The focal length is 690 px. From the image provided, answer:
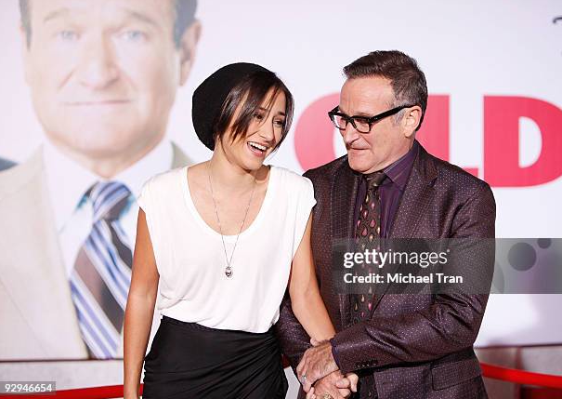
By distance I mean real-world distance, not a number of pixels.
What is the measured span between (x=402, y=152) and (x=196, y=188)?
654 millimetres

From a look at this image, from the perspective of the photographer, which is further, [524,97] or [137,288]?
[524,97]

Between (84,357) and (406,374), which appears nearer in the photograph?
(406,374)

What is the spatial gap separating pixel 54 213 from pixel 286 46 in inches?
58.7

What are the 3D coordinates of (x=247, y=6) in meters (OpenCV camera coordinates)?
(-0.18, -1.02, 3.63)

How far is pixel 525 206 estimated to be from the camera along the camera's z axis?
3.86 meters

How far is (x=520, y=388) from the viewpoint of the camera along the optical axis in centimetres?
399

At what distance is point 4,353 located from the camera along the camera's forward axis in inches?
140

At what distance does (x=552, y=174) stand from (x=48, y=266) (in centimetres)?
279

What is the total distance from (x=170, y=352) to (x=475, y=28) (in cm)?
270

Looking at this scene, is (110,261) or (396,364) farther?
(110,261)

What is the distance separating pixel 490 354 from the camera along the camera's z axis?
3.82 meters

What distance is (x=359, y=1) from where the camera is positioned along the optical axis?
3.70m

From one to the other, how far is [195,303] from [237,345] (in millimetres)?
165

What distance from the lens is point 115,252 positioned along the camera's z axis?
3567 mm

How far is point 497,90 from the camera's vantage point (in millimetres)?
3831

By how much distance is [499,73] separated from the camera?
383 cm

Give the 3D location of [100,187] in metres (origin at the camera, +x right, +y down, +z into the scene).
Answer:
(-0.93, -0.06, 3.57)

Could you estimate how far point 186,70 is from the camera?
3580mm

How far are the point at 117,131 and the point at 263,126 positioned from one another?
1.92 metres

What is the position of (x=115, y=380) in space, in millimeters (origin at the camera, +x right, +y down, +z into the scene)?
(-868, 951, 3615)
